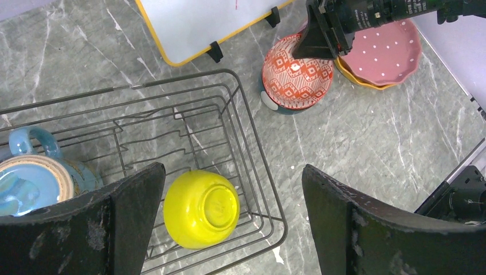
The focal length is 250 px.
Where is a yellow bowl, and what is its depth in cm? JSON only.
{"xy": [201, 203], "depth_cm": 31.1}
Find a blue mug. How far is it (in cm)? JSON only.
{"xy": [43, 180], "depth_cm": 25.1}
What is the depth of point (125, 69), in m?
0.431
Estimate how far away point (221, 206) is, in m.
0.333
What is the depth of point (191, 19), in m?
0.398
